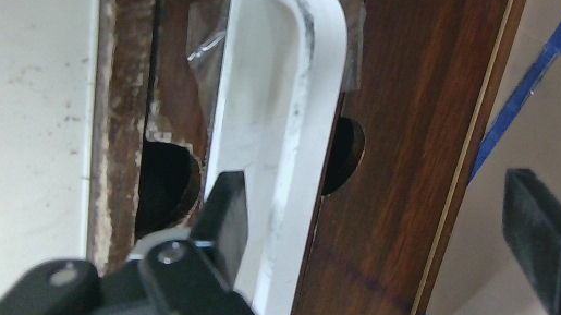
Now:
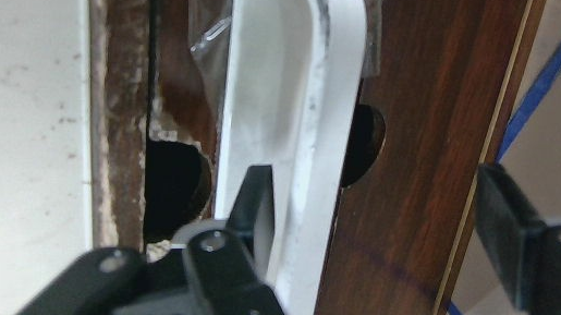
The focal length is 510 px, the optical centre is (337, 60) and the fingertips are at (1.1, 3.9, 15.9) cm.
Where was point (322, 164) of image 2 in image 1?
[304, 165]
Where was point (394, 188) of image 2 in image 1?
[372, 198]
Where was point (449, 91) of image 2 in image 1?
[425, 107]
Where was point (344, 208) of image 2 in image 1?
[324, 216]
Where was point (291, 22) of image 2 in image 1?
[279, 37]
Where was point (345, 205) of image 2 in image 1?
[325, 213]
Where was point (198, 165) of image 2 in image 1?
[189, 166]
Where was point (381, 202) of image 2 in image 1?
[359, 212]
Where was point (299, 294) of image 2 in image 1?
[278, 290]
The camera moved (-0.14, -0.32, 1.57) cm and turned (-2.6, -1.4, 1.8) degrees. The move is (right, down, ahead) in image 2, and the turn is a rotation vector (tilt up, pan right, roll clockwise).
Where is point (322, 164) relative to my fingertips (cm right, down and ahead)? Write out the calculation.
In image 1: (304, 165)
Lens distortion: small
Corrected for the turn = (304, 165) rotated by (2.6, 1.4, -1.8) degrees = (320, 142)
Disparity in y = 142 - 164 = -22 px
Pixels from centre = 142 - 60 = 82 px
Depth = (focal length * move down - pixels from centre * move ahead) / disparity = (510 * (-0.32) - 82 * 1.57) / (-22) = (-163.2 - 128.74) / (-22) = -291.94 / (-22) = 13.3 cm
Right of the camera = (x - centre x) * depth / focal length = (322 - 337) * 13.3 / 510 = -0.4 cm
Down from the camera = (y - centre y) * depth / focal length = (164 - 60) * 13.3 / 510 = 2.7 cm
Offset = (right, down, depth) - fingertips = (-0.4, 2.7, 13.3) - (1.1, 3.9, 15.9) = (-1.5, -1.2, -2.6) cm
Between the fingers? maybe
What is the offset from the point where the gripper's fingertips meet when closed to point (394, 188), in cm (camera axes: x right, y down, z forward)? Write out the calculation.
In image 1: (372, 198)
Lens distortion: small, but the parallax is too slight for a reliable depth
Depth: about 23.4 cm
Right of the camera = (x - centre x) * depth / focal length = (394 - 337) * 23.4 / 510 = 2.6 cm
Down from the camera = (y - centre y) * depth / focal length = (188 - 60) * 23.4 / 510 = 5.9 cm
Offset = (right, down, depth) - fingertips = (2.6, 5.9, 23.4) - (1.1, 3.9, 15.9) = (1.5, 2.0, 7.5) cm
Between the fingers? no
